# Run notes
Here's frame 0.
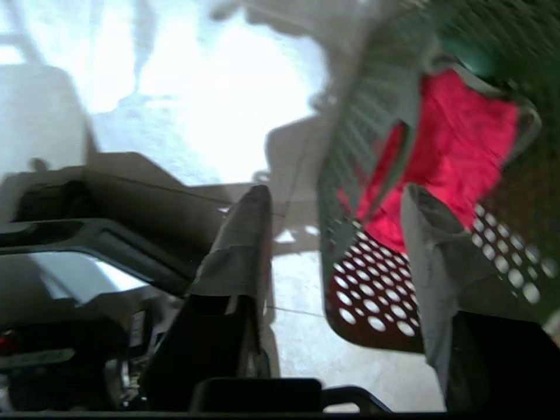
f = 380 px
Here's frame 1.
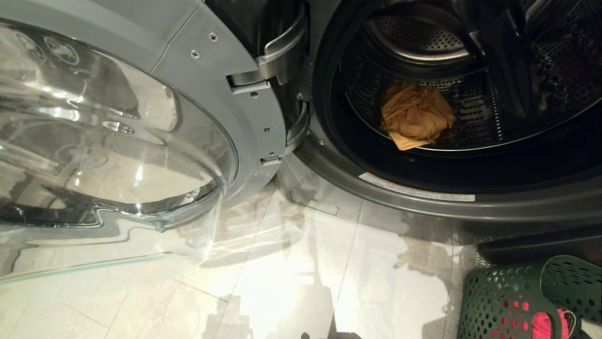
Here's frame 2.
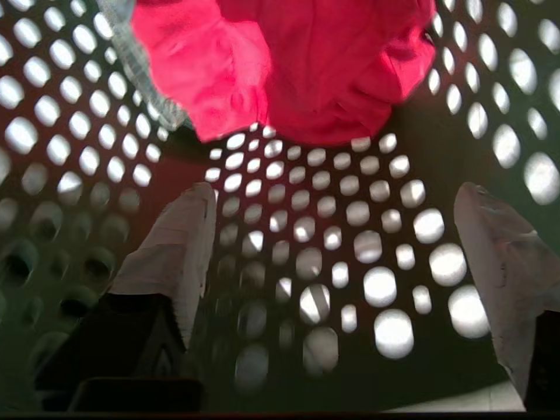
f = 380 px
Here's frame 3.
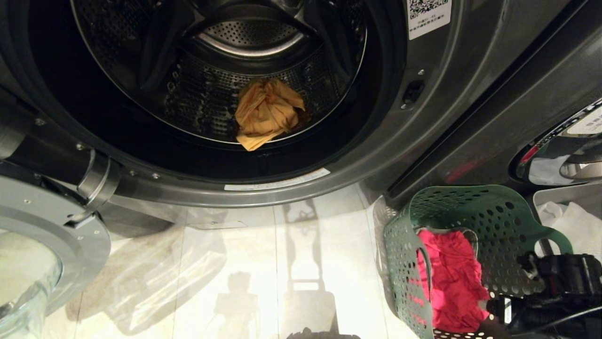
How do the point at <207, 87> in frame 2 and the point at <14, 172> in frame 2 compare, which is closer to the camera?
The point at <14, 172> in frame 2
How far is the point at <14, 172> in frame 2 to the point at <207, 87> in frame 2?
0.17 m
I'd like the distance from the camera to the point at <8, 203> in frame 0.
0.60 m
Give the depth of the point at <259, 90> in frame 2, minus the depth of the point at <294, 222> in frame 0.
-0.31 m
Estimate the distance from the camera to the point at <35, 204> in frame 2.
0.25 m
